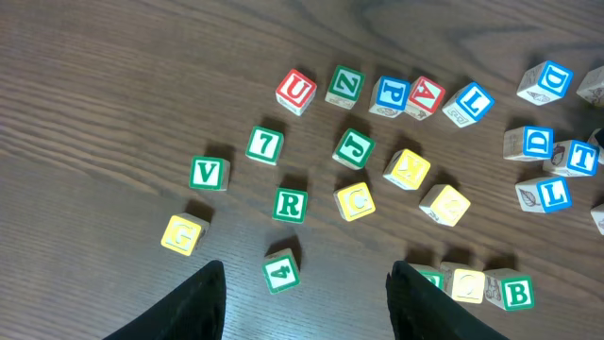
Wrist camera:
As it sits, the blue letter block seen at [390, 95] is 3 centimetres tall.
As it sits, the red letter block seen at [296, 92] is 3 centimetres tall.
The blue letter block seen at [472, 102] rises 3 centimetres from the table.
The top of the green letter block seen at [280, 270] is 3 centimetres above the table.
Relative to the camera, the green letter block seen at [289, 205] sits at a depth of 29 centimetres.
